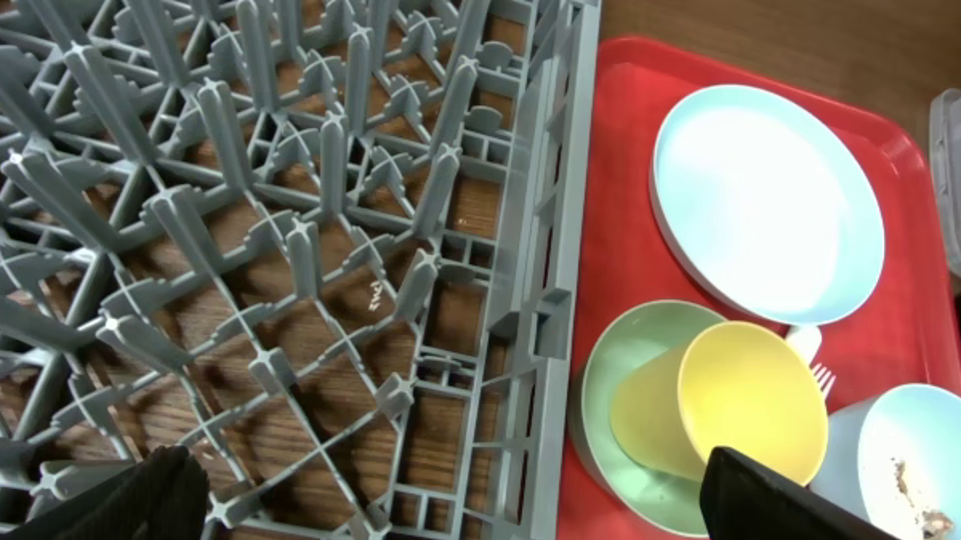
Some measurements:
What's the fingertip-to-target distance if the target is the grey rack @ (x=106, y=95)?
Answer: ~23.5 cm
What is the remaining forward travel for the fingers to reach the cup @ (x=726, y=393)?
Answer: ~15.1 cm
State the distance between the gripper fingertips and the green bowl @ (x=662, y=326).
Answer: ~23.9 cm
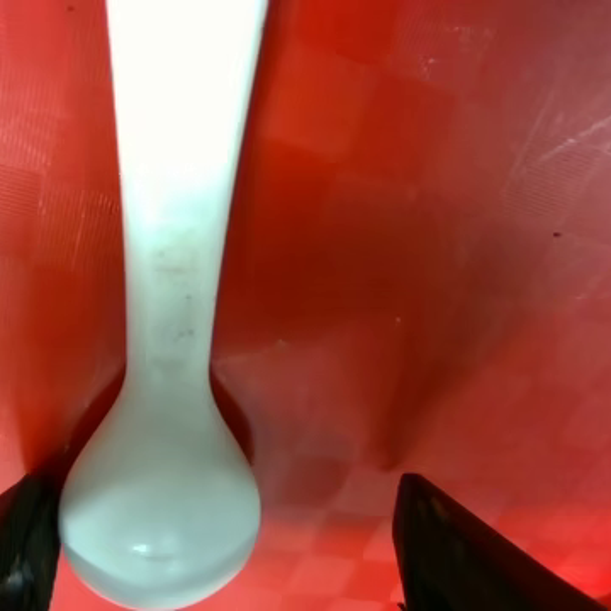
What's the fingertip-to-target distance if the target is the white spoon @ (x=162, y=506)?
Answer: ~1.5 cm
